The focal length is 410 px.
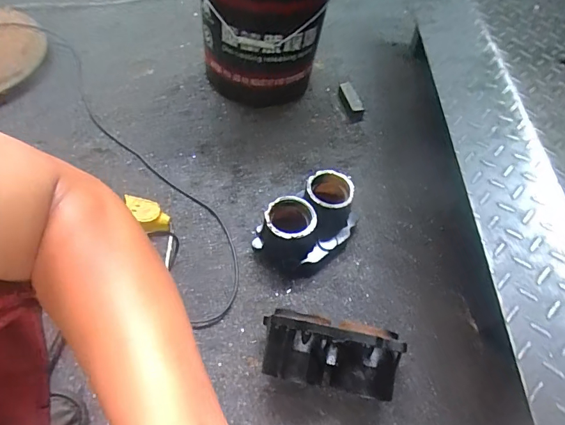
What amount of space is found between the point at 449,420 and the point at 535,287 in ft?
0.886

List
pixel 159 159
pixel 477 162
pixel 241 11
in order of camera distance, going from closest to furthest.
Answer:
1. pixel 477 162
2. pixel 241 11
3. pixel 159 159

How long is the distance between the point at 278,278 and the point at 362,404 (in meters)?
0.239

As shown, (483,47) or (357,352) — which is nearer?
(357,352)

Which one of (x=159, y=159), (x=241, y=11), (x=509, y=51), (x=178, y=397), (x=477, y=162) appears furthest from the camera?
(x=159, y=159)

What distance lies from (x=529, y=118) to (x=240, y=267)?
1.661ft

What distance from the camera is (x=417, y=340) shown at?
68.6cm

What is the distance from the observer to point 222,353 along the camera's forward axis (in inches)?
25.64

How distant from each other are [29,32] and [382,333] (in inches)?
43.19

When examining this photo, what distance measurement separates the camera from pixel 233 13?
809mm

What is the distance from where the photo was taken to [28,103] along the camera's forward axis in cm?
93.7

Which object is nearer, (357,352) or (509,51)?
(357,352)

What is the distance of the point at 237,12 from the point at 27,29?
62.0cm

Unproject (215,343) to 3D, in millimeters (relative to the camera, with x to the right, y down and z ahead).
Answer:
(-106, 208, 656)

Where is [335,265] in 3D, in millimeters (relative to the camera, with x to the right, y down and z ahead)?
(97, 96, 750)

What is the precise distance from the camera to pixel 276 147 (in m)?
0.933

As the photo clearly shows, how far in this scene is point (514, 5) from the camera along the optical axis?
2.606 feet

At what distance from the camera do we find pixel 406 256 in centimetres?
78.7

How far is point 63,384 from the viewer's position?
59.8 centimetres

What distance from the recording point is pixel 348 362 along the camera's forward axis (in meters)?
0.580

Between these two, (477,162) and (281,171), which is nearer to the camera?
(477,162)

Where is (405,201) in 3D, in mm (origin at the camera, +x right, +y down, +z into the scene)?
(257, -22, 860)

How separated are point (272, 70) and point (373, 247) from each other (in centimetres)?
43.5
